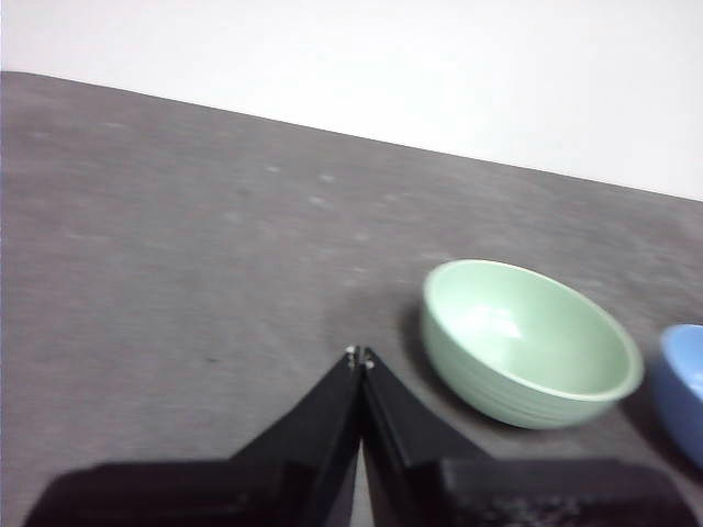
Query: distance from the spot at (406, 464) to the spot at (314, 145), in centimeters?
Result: 66.0
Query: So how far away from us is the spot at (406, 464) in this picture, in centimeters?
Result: 7.6
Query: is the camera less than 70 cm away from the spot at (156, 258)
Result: yes
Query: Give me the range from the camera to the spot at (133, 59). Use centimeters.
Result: 69.2
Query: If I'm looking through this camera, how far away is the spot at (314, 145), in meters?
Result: 0.701
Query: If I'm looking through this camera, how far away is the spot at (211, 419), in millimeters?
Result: 265
